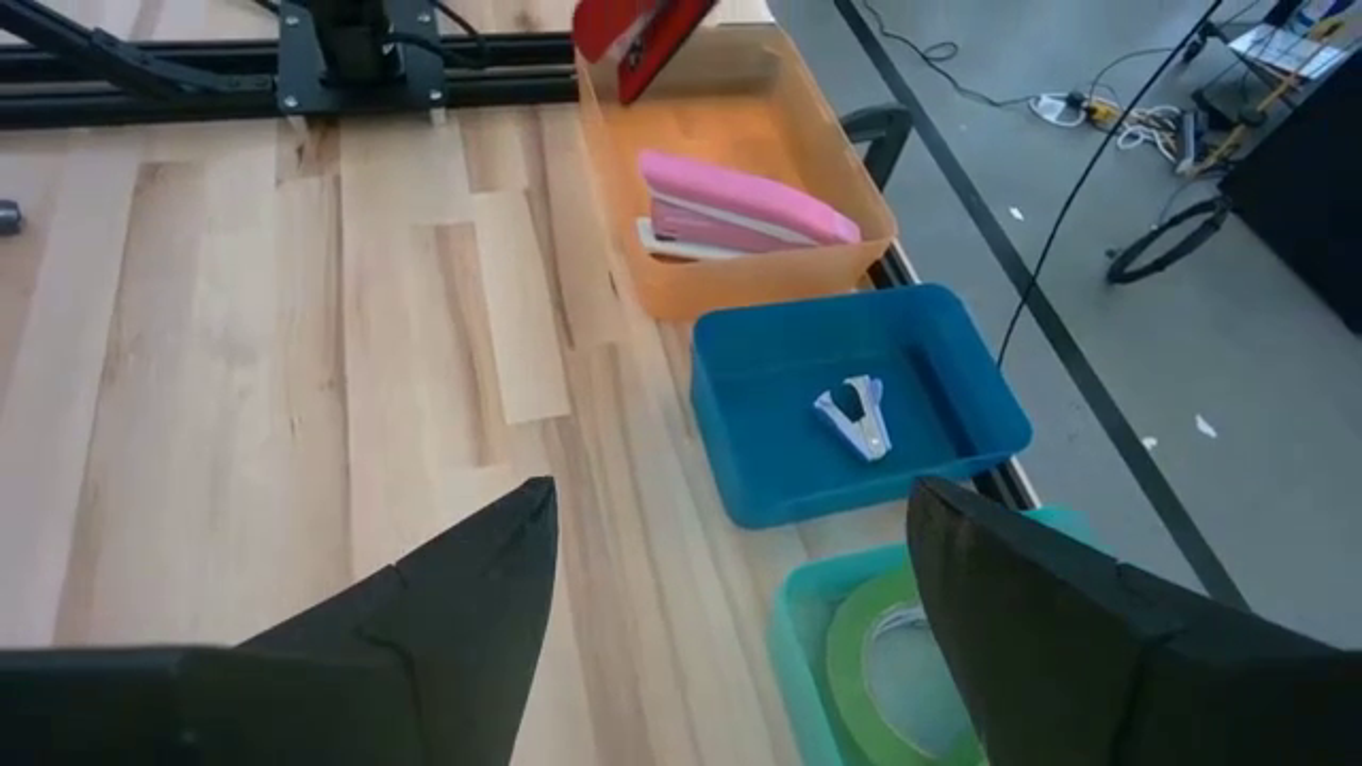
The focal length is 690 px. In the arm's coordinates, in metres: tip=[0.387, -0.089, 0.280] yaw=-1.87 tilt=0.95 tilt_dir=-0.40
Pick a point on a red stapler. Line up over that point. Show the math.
Red stapler: pixel (635, 30)
Going straight down, the gripper lands at: (620, 738)
Gap right in the image ≈ -0.017 m (measured in the arm's xy plane; from this camera angle, the point appears right of the landing spot)
Gap up in the image ≈ 0.400 m
Image right, in the arm's axes = (cos(yaw), sin(yaw)) = (cos(-1.87), sin(-1.87)) = (-0.295, -0.956)
Image up, in the arm's axes = (-sin(yaw), cos(yaw)) = (0.956, -0.295)
Move = gap right * image right + gap up * image up = -0.017 * (-0.295, -0.956) + 0.400 * (0.956, -0.295) = (0.387, -0.102) m
New position = tip + move = (0.387, -0.089) + (0.387, -0.102) = (0.774, -0.191) m
Length of the move = sqrt(0.387^2 + (-0.102)^2) = 0.400 m
Lined up to begin with (within 0.02 m)? 0.400 >= 0.02, so no
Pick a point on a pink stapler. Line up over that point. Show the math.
Pink stapler: pixel (731, 213)
Going straight down, the gripper lands at: (620, 738)
Gap right in the image ≈ 0.058 m
Gap up in the image ≈ 0.320 m
Image right, in the arm's axes = (cos(yaw), sin(yaw)) = (cos(-1.87), sin(-1.87)) = (-0.295, -0.956)
Image up, in the arm's axes = (-sin(yaw), cos(yaw)) = (0.956, -0.295)
Move = gap right * image right + gap up * image up = 0.058 * (-0.295, -0.956) + 0.320 * (0.956, -0.295) = (0.289, -0.150) m
New position = tip + move = (0.387, -0.089) + (0.289, -0.150) = (0.676, -0.239) m
Length of the move = sqrt(0.289^2 + (-0.150)^2) = 0.326 m
Lined up to begin with (within 0.02 m)? 0.326 >= 0.02, so no
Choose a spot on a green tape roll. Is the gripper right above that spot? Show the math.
Green tape roll: pixel (882, 607)
Going straight down, the gripper lands at: (620, 738)
Gap right in the image ≈ 0.141 m
Gap up in the image ≈ 0.065 m
Image right, in the arm's axes = (cos(yaw), sin(yaw)) = (cos(-1.87), sin(-1.87)) = (-0.295, -0.956)
Image up, in the arm's axes = (-sin(yaw), cos(yaw)) = (0.956, -0.295)
Move = gap right * image right + gap up * image up = 0.141 * (-0.295, -0.956) + 0.065 * (0.956, -0.295) = (0.021, -0.154) m
New position = tip + move = (0.387, -0.089) + (0.021, -0.154) = (0.408, -0.243) m
Length of the move = sqrt(0.021^2 + (-0.154)^2) = 0.155 m
Lined up (within 0.02 m)? 0.155 >= 0.02, so no
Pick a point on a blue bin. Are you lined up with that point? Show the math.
Blue bin: pixel (777, 352)
Going straight down, the gripper lands at: (620, 738)
Gap right in the image ≈ 0.094 m
Gap up in the image ≈ 0.233 m
Image right, in the arm's axes = (cos(yaw), sin(yaw)) = (cos(-1.87), sin(-1.87)) = (-0.295, -0.956)
Image up, in the arm's axes = (-sin(yaw), cos(yaw)) = (0.956, -0.295)
Move = gap right * image right + gap up * image up = 0.094 * (-0.295, -0.956) + 0.233 * (0.956, -0.295) = (0.195, -0.159) m
New position = tip + move = (0.387, -0.089) + (0.195, -0.159) = (0.582, -0.248) m
Length of the move = sqrt(0.195^2 + (-0.159)^2) = 0.252 m
Lined up (within 0.02 m)? 0.252 >= 0.02, so no
